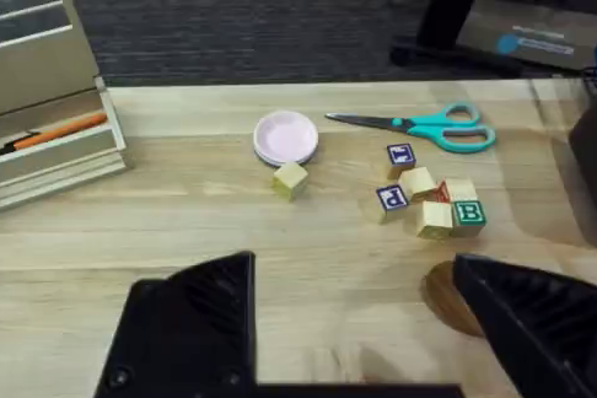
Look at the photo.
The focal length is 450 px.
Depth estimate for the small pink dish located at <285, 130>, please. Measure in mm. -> 576 mm
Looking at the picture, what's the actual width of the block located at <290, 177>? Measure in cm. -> 3.6 cm
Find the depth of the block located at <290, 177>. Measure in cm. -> 51.2 cm
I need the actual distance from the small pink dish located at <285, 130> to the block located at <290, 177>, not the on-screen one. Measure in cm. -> 9.3 cm
